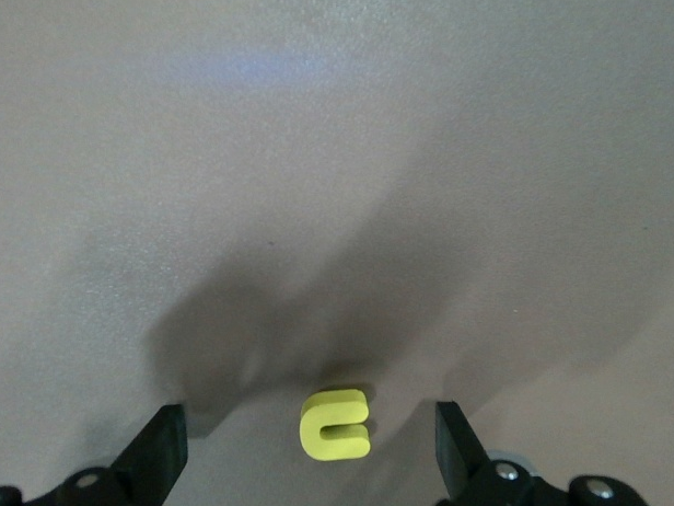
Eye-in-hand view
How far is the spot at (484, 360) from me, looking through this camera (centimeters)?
15.0 cm from the camera.

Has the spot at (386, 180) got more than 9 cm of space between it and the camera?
Yes

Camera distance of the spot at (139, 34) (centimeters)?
Looks like 11.9 cm.

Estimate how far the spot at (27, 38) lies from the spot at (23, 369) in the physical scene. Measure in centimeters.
10.4 cm or so.

